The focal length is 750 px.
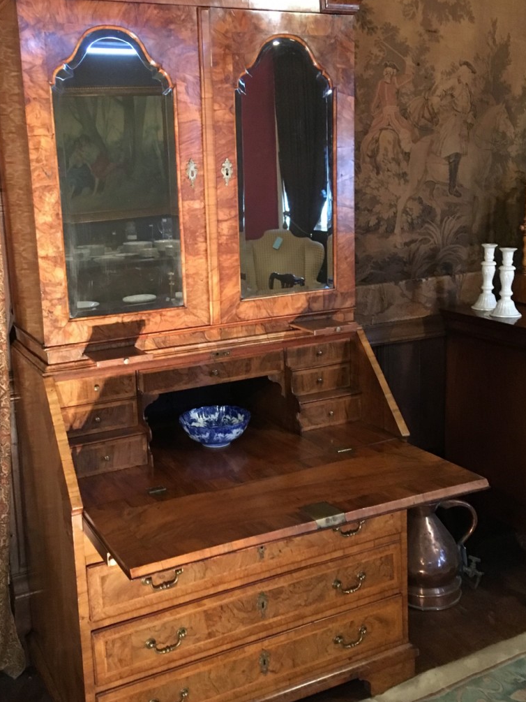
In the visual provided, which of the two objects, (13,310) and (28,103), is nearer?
(28,103)

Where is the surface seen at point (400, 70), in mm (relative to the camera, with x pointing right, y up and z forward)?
(479, 973, 2581)

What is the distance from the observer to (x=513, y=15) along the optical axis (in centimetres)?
274

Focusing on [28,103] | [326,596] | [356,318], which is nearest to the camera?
[28,103]

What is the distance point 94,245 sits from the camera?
69.8 inches

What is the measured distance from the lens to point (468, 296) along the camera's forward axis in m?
2.90

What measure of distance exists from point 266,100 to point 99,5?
475 mm

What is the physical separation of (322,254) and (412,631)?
4.00 ft

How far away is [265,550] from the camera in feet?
6.11

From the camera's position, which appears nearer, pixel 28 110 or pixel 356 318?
pixel 28 110

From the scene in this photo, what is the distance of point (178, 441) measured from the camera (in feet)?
6.97

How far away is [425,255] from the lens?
2784 millimetres

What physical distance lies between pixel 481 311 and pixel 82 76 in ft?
5.23

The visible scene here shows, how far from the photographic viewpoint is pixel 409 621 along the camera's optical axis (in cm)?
245

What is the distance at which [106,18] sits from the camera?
1.66m

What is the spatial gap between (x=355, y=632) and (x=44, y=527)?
0.88m

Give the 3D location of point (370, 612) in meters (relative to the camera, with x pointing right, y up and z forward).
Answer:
(0.29, -0.71, 2.08)

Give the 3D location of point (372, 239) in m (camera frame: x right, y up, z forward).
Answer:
(0.39, 0.40, 2.67)

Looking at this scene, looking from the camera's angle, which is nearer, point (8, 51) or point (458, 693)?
point (8, 51)

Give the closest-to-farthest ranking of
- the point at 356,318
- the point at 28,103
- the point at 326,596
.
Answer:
the point at 28,103, the point at 326,596, the point at 356,318

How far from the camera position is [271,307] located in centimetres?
201

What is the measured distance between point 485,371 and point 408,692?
1.05 meters

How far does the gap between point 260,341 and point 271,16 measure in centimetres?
83
